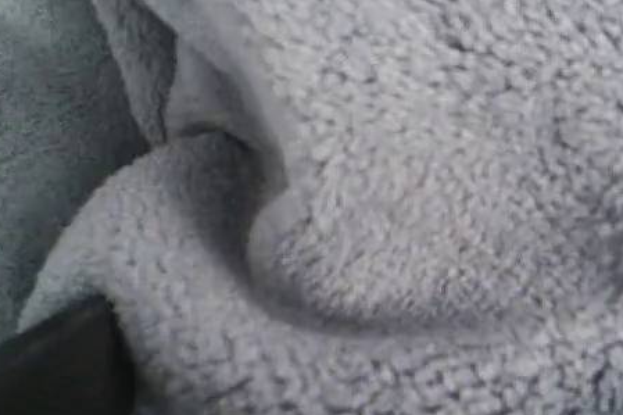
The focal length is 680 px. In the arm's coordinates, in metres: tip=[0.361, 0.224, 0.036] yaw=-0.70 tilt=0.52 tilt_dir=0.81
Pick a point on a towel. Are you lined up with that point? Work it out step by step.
Towel: at (421, 175)
Going straight down, the gripper lands at: (411, 385)
Error right in the picture ≈ -0.001 m
Error up in the picture ≈ 0.031 m
Picture right, in the arm's axes = (cos(yaw), sin(yaw)) = (cos(-0.70), sin(-0.70)) = (0.765, -0.644)
Picture up, in the arm's axes = (-sin(yaw), cos(yaw)) = (0.644, 0.765)
Move = error right × picture right + error up × picture up = -0.001 × (0.765, -0.644) + 0.031 × (0.644, 0.765) = (0.019, 0.024) m
Goal = tip + move = (0.361, 0.224) + (0.019, 0.024) = (0.380, 0.248) m
Distance to move = √(0.019² + 0.024²) = 0.031 m
Lined up (within 0.02 m)? 0.031 ≥ 0.02, so no
